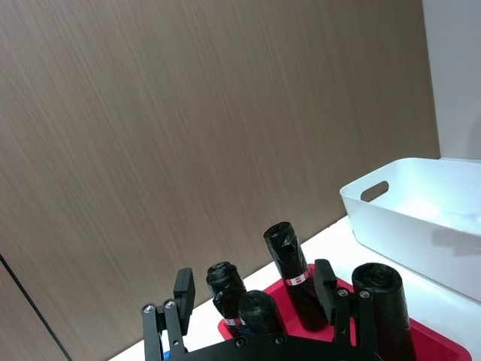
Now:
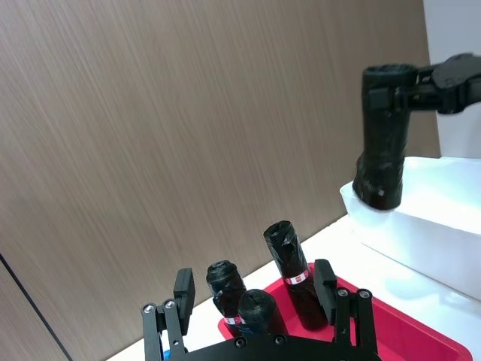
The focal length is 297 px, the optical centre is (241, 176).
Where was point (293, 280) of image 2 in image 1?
[293, 281]
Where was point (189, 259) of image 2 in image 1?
[189, 260]
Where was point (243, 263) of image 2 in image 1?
[242, 264]
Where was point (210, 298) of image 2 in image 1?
[210, 299]
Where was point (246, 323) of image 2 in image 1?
[246, 323]
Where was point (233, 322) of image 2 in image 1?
[233, 323]
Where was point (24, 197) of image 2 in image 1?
[24, 198]
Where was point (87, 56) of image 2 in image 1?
[87, 58]
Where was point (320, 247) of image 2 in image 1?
[320, 248]
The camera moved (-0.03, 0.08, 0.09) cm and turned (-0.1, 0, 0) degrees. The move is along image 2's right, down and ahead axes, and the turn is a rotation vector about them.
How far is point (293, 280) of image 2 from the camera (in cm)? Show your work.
In image 1: (293, 281)
Lens distortion: small
With the camera's turn undone = (293, 281) rotated by (0.1, 0, 0) degrees = (293, 280)
Parallax in x = 293 − 293 = 0 px, too small to triangulate
Estimated depth ≈ 40.8 cm
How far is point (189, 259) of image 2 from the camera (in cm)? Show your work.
In image 1: (189, 260)
Lens distortion: small
With the camera's turn undone = (189, 260) rotated by (0.1, 0, 0) degrees = (189, 259)
Parallax in x = 189 − 189 = 0 px, too small to triangulate
Estimated depth ≈ 55.7 cm
